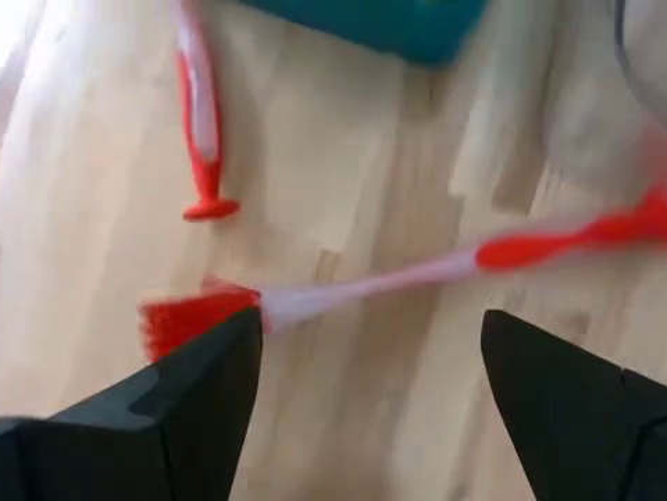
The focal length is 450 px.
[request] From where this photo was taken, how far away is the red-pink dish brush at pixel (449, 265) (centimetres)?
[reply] roughly 23.6 cm
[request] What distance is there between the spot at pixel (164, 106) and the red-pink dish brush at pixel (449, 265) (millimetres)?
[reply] roughly 187 mm
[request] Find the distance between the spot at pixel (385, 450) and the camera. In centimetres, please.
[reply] roughly 23.6 cm
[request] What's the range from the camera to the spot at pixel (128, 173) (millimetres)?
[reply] roughly 265 mm
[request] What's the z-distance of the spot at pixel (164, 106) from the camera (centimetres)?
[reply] roughly 26.5 cm
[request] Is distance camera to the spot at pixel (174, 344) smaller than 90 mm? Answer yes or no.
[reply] no
